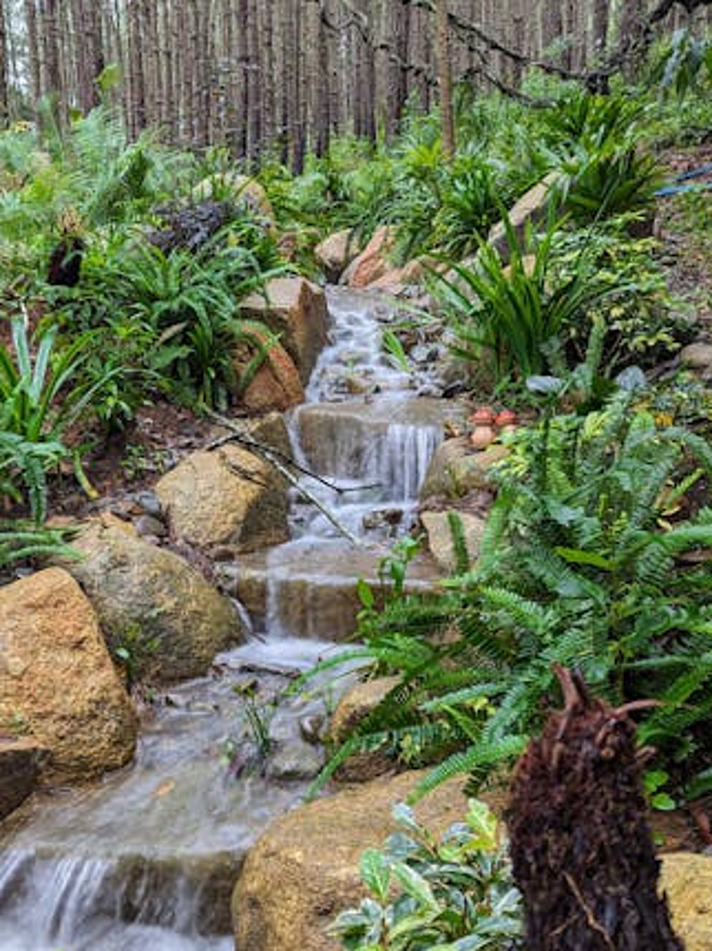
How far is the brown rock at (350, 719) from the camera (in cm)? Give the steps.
Edge pixels: (364, 680), (360, 782)
True size ≈ 33.6 cm
Size in pixels = √((364 - 360)² + (782 - 680)²) = 102 px
Focal length ≈ 950 px
Depth = focal length × true size / size in pixels = 950 × 33.6 / 102 = 312.9 cm
